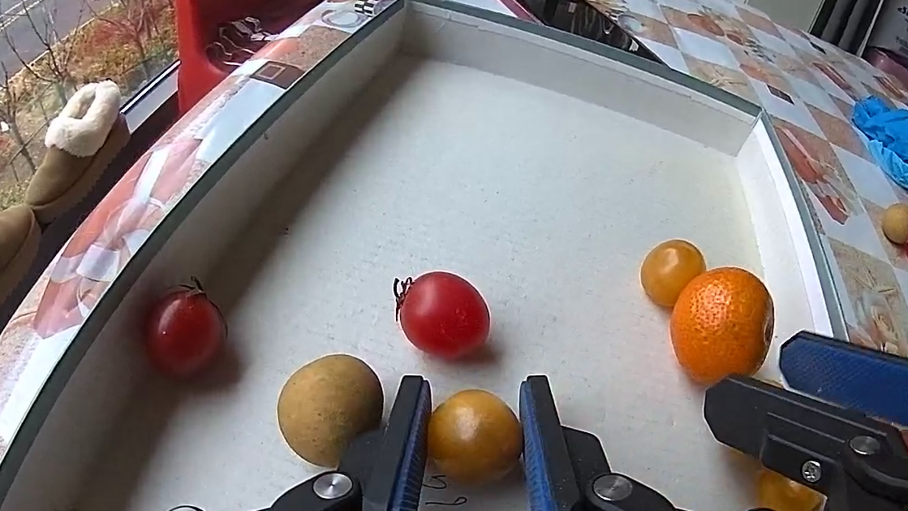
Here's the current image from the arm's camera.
Suppose something hits the dark phone on the side next to the tan-green fruit at (329, 402). Does the dark phone move left or right in the image?
Answer:
Right
Would a block dropped immediately to the image-right of the dark phone crowd the space between the dark phone and the tan-green fruit at (329, 402)?
Answer:
No
If the photo were a map with north at the top, would the red cherry tomato at (441, 314) be north of the dark phone?
Answer:
No
Would the red cherry tomato at (441, 314) lead if the red cherry tomato at (441, 314) and the dark phone got reeled in toward the camera together?
Answer:
Yes
